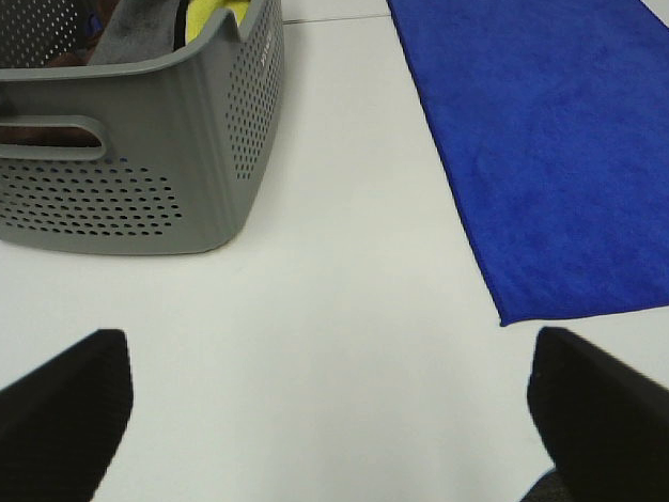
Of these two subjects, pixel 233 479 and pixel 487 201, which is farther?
pixel 487 201

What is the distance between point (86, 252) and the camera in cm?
45.3

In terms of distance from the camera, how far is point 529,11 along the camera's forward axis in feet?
2.25

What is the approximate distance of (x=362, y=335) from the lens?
0.41 meters

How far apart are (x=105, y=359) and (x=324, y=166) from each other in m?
0.43

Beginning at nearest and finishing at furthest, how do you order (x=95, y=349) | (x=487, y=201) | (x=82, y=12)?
(x=95, y=349) → (x=487, y=201) → (x=82, y=12)

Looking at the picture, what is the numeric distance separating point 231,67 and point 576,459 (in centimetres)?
33.2

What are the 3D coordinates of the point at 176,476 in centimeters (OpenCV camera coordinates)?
(-10.1, 14.5, 34.8)

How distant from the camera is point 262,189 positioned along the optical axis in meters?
0.50

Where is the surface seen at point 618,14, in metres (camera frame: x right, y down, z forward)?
(0.366, -0.306, 0.676)

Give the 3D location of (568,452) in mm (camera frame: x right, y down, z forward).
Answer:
(47, 40, 109)

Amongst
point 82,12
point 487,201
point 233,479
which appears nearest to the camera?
point 233,479

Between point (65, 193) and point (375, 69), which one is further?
point (375, 69)

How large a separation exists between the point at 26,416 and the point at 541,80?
62.3cm

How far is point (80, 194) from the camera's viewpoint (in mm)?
380

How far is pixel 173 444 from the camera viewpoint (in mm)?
360

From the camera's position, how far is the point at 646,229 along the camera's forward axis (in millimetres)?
463

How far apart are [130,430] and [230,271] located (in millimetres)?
140

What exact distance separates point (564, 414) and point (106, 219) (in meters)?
0.38

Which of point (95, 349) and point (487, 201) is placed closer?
point (95, 349)

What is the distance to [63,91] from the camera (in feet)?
0.96

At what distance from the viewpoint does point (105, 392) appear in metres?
0.11

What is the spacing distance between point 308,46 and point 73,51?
26.9 cm
